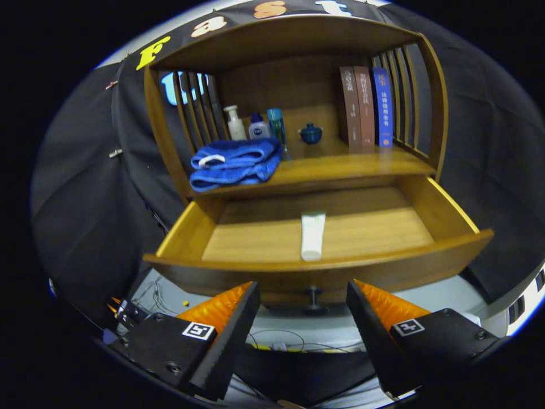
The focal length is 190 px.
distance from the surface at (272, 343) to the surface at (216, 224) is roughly 0.39 meters
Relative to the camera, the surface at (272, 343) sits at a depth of 0.35 meters.
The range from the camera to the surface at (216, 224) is 0.46 meters.
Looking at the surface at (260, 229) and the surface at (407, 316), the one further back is the surface at (260, 229).
